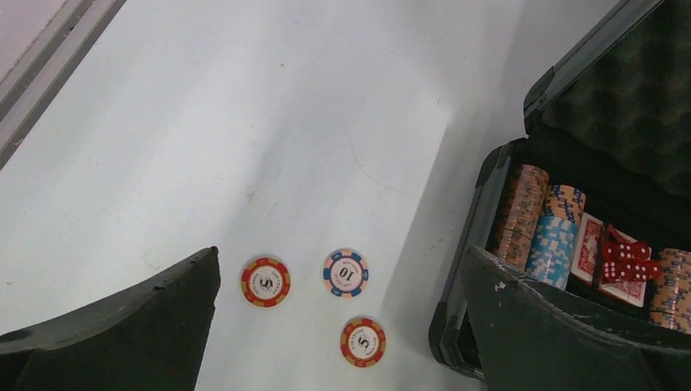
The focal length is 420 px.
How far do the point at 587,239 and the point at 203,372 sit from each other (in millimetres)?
372

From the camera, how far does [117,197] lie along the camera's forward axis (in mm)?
327

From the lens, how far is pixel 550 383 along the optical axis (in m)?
0.085

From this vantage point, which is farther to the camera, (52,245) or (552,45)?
(552,45)

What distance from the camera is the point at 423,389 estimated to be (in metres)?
0.357

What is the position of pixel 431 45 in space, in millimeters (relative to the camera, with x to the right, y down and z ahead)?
(90, -158, 445)

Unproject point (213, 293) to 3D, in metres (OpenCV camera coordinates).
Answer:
(-0.045, 0.034, 0.143)

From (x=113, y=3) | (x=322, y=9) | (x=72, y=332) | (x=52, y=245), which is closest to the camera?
(x=72, y=332)

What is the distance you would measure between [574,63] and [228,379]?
373 millimetres

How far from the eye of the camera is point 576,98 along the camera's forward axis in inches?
14.23

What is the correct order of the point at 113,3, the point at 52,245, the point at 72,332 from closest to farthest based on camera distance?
the point at 72,332 → the point at 52,245 → the point at 113,3

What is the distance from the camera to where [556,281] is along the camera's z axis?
1.205 ft

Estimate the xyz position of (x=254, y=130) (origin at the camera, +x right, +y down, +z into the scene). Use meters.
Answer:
(-0.080, -0.057, 0.371)

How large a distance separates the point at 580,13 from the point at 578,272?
1.076ft

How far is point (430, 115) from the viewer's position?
425mm

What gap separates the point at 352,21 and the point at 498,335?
379mm

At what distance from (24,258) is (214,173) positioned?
0.149m

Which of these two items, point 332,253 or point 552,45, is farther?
point 552,45

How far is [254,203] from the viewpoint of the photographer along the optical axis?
0.355 m

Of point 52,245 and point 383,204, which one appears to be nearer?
point 52,245

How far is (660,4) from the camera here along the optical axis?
29.0 centimetres

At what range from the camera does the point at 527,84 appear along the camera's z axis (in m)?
0.470

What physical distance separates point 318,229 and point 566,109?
0.243m
